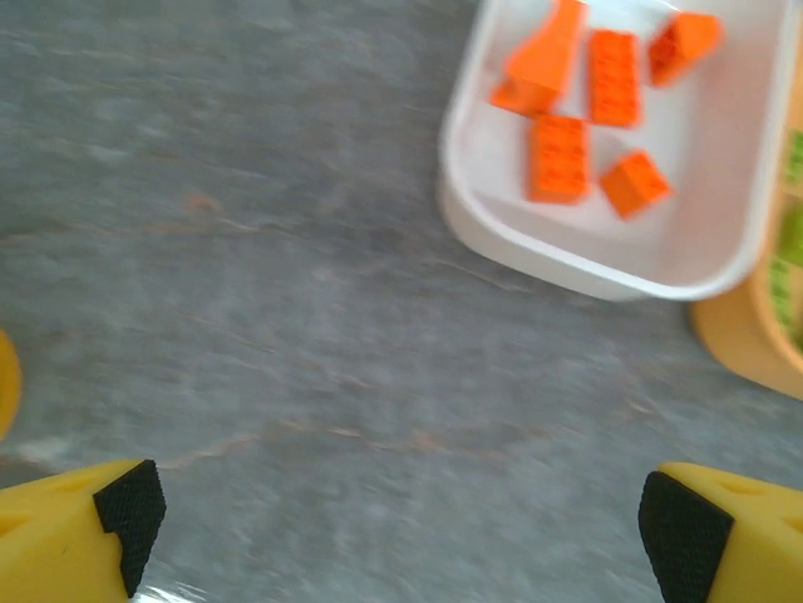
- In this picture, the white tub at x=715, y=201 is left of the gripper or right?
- right
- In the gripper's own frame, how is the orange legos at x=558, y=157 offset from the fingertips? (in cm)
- right 8.9 centimetres, up 2.4 centimetres, forward 22.3 centimetres
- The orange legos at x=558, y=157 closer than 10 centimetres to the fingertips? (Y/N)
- N
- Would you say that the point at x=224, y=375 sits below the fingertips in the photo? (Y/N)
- N
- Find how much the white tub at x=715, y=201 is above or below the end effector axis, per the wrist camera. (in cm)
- up 0.5 centimetres
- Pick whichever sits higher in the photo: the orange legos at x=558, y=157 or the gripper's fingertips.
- the orange legos at x=558, y=157
